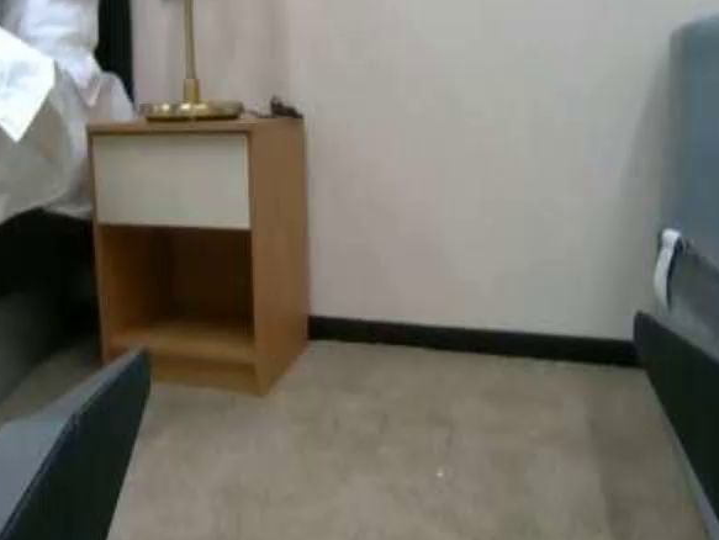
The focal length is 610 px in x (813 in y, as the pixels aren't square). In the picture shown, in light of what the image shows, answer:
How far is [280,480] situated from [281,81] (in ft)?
2.574

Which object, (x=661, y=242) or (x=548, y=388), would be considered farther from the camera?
(x=548, y=388)

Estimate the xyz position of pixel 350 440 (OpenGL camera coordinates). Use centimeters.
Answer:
(-1.6, -23.4, -110.9)

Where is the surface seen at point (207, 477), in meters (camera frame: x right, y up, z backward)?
(-0.253, -0.260, -1.005)

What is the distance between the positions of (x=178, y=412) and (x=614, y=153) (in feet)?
3.313

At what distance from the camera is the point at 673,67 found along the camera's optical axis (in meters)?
1.192

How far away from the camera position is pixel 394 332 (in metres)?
1.507

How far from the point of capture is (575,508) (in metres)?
0.929

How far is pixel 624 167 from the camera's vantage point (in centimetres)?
132.9

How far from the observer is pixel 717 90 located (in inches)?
44.46

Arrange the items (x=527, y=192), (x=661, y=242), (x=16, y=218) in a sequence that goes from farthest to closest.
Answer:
(x=527, y=192)
(x=16, y=218)
(x=661, y=242)

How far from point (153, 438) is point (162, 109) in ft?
1.681

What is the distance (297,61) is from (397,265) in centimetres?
44.4

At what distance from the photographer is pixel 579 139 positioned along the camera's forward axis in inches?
52.91

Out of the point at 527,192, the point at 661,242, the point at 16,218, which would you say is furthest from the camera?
the point at 527,192

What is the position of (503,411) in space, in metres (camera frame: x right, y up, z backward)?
(0.286, -0.211, -1.211)

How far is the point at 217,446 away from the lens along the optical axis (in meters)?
1.092

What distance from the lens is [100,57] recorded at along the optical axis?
1.502m

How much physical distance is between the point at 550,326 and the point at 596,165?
0.289 m

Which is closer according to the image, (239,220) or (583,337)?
(239,220)

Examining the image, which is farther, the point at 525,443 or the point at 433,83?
the point at 433,83

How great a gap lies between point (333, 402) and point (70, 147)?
65.4 cm

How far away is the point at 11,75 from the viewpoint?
1.026 metres
